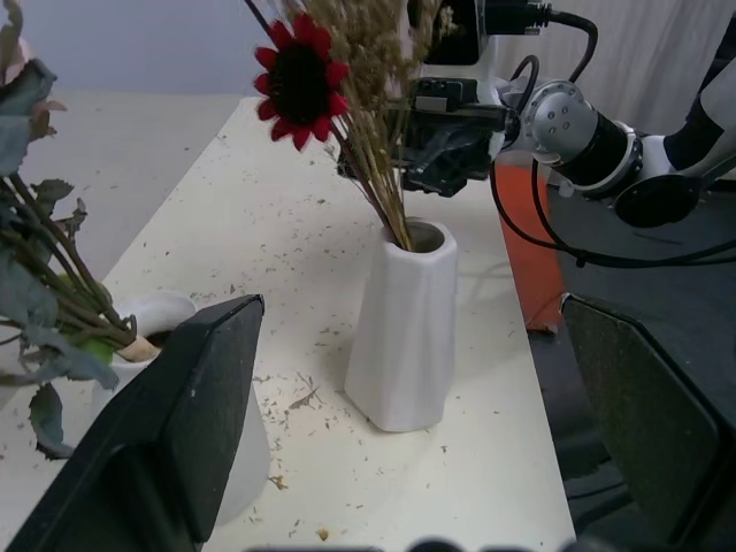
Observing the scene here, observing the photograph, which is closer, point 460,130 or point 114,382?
point 114,382

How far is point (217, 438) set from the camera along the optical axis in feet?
0.25

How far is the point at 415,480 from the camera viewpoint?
0.932ft

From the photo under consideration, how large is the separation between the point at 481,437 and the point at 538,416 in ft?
0.15

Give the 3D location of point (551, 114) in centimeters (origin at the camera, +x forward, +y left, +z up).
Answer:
(34.1, -13.8, 12.6)

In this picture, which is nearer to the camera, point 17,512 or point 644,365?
point 644,365

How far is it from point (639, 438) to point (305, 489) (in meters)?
0.24

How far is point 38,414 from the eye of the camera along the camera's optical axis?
12.6 cm

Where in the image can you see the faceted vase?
[400, 326]

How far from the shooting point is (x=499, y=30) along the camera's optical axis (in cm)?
24.8

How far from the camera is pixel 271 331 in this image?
0.37m

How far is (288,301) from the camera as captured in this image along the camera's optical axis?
0.40 m

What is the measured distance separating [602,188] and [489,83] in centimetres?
18.8

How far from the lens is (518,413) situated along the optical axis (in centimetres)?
32.1

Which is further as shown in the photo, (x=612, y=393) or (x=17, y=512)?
(x=17, y=512)

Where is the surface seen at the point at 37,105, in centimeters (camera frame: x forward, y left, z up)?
(12.9, 9.6, 5.1)

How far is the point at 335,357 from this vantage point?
354 millimetres
